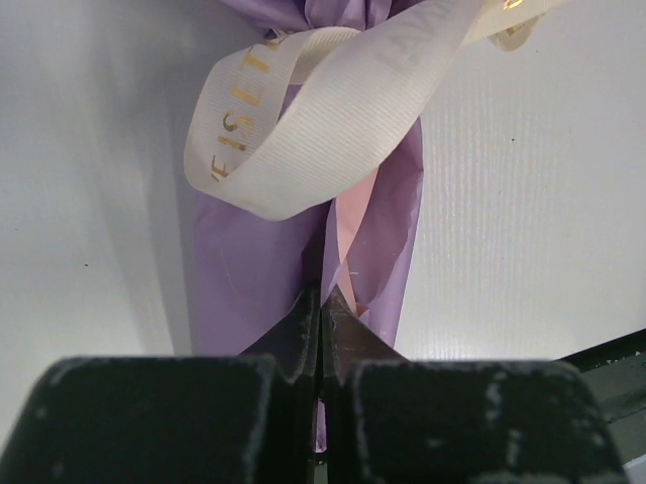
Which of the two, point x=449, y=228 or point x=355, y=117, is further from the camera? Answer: point x=449, y=228
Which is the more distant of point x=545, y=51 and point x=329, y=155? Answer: point x=545, y=51
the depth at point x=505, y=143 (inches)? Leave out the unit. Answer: 8.8
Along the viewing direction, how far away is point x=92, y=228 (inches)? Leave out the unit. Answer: 6.4
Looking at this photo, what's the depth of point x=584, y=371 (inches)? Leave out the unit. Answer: 11.8
